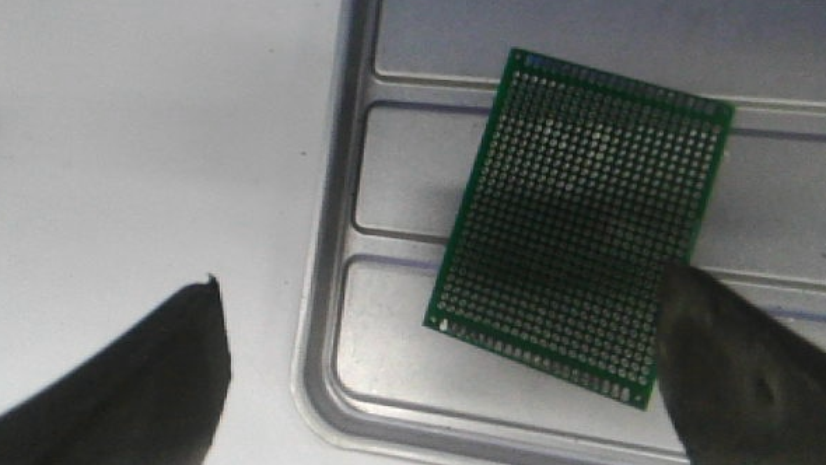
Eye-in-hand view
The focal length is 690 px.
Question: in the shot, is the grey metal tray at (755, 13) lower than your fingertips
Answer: no

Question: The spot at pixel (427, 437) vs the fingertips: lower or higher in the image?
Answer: lower

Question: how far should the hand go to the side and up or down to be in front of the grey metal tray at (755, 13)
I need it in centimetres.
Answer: right 8.3, then up 3.7

